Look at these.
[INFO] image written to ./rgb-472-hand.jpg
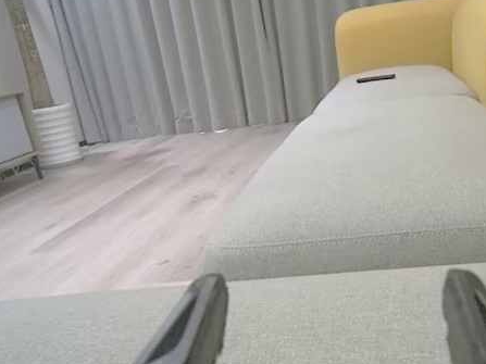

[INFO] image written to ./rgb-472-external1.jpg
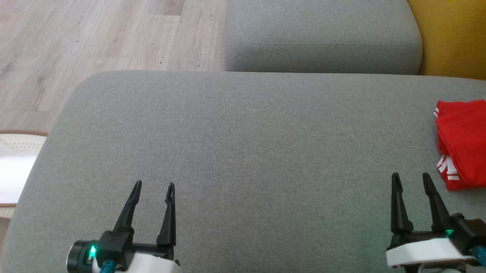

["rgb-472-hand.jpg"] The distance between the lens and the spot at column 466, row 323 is 8.5cm.
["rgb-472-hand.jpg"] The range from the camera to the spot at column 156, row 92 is 418.3cm.
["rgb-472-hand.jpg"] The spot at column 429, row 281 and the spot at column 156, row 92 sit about 390.6cm from each other.
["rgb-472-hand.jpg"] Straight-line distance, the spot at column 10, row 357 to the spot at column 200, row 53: 374.5cm.
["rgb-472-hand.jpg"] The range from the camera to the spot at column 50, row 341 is 44.0cm.
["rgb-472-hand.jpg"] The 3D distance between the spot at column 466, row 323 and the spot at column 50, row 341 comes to 41.6cm.
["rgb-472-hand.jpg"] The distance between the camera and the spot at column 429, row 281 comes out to 42.2cm.
